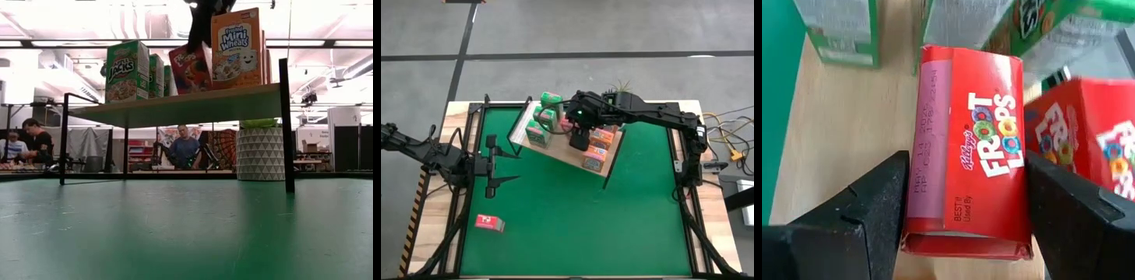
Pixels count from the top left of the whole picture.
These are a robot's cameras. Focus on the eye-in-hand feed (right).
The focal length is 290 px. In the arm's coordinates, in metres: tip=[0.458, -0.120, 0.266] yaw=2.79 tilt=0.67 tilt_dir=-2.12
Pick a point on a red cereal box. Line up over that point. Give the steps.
Red cereal box: at (969, 150)
Where the gripper would land: (970, 165)
Gap right in the picture ≈ -0.005 m
Gap up in the picture ≈ 0.001 m
Picture right, in the arm's axes = (cos(yaw), sin(yaw)) = (cos(2.79), sin(2.79)) = (-0.939, 0.344)
Picture up, in the arm's axes = (-sin(yaw), cos(yaw)) = (-0.344, -0.939)
Move = gap right × picture right + gap up × picture up = -0.005 × (-0.939, 0.344) + 0.001 × (-0.344, -0.939) = (0.004, -0.003) m
Goal = tip + move = (0.458, -0.120) + (0.004, -0.003) = (0.462, -0.123) m
Distance to move = √(0.004² + (-0.003)²) = 0.005 m
Lined up already (within 0.02 m)? 0.005 < 0.02, so yes
